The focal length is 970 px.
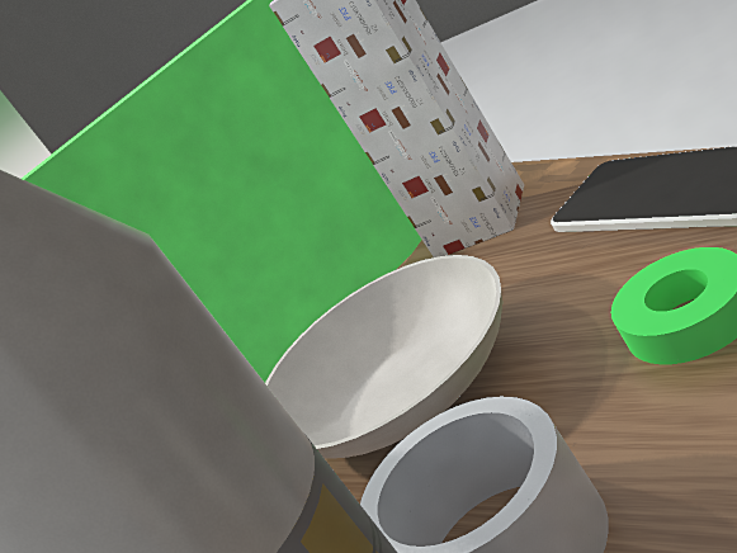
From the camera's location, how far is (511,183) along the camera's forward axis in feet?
2.338

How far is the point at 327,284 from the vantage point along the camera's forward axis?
0.921 meters

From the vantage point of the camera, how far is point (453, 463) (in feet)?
1.510

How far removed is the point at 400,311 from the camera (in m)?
0.641

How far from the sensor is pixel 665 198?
590 mm

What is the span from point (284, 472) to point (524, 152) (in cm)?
223.6

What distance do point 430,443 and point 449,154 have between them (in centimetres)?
26.5

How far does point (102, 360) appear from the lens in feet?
0.724

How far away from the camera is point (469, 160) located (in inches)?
26.05

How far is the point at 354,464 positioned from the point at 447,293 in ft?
0.427

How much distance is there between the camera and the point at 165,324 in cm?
23.6

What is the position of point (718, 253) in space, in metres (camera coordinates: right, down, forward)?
(0.175, -0.012, 0.496)

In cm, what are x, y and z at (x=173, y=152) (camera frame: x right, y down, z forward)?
(-16.9, -10.7, 83.0)

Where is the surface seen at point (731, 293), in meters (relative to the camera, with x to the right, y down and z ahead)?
(0.170, 0.008, 0.464)

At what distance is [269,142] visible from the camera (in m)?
0.879

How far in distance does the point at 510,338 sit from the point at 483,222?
135mm

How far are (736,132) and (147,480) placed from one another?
74.54 inches
